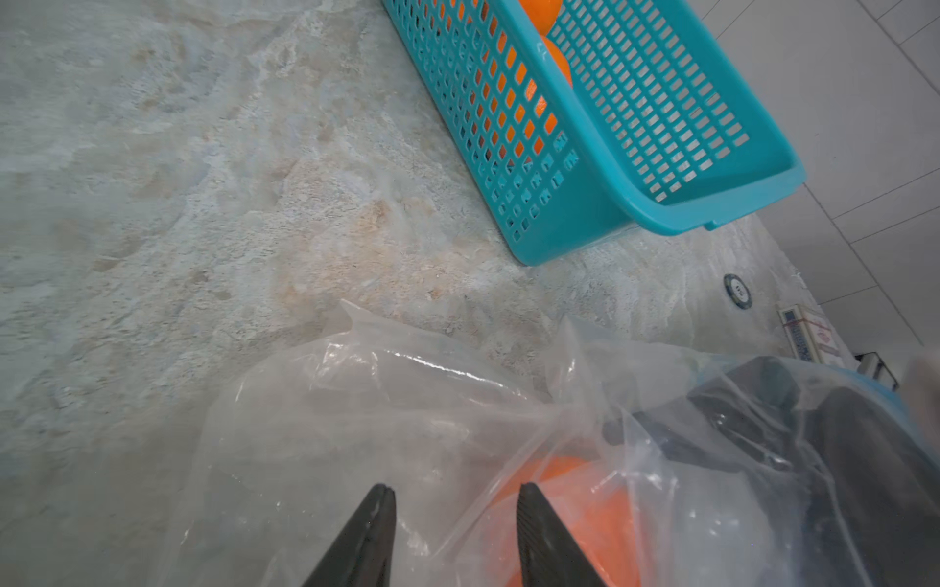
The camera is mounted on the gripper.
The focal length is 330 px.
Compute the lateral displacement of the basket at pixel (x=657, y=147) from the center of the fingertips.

19.9cm to the right

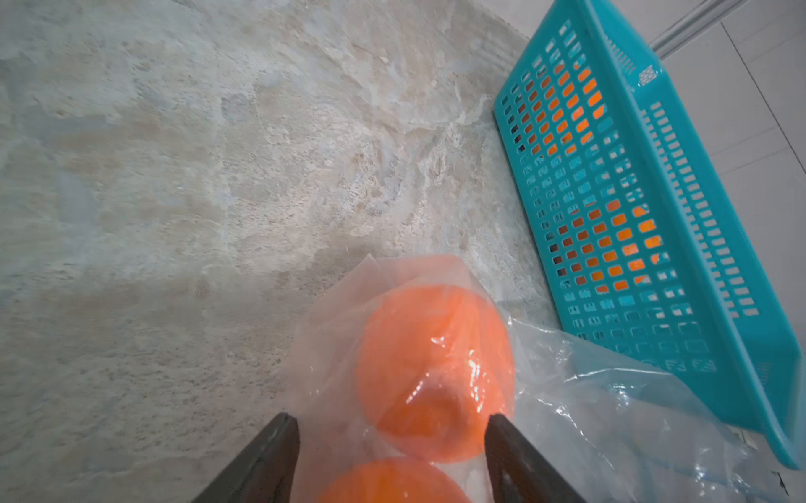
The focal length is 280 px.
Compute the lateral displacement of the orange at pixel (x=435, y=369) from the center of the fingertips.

1.6cm to the right

